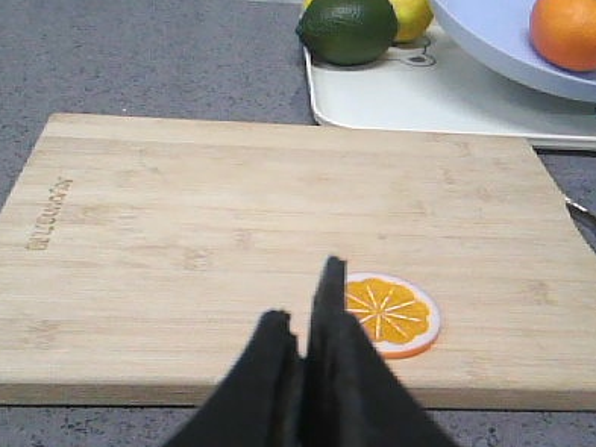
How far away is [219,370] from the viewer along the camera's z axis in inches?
12.59

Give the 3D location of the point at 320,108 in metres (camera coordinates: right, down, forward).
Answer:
(0.018, -0.090, 0.574)

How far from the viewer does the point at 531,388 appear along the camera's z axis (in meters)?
0.33

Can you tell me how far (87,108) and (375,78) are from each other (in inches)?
9.49

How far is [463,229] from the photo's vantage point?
42.2 cm

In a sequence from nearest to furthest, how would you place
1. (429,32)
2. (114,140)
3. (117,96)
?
(114,140) → (117,96) → (429,32)

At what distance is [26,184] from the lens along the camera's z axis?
1.402 ft

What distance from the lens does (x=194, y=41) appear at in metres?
0.68

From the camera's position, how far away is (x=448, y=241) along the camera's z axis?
41.1 centimetres

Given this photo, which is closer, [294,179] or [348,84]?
[294,179]

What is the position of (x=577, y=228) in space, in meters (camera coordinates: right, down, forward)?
(0.163, 0.003, 0.433)

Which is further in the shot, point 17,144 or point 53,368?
point 17,144

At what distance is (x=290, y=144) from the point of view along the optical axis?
19.31 inches

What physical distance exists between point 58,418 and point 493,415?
0.19 metres

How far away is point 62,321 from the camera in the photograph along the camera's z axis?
1.105 ft

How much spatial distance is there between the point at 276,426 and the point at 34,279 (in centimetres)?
29.6

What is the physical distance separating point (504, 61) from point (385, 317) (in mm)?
276

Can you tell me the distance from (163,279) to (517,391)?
0.17 m

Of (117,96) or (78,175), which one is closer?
(78,175)

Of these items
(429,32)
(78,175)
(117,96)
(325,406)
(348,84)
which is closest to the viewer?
(325,406)

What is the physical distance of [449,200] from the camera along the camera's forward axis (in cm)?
44.7

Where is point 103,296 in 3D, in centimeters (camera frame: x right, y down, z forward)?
(-9.1, 3.4, 35.3)

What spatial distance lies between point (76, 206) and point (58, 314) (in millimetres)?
89
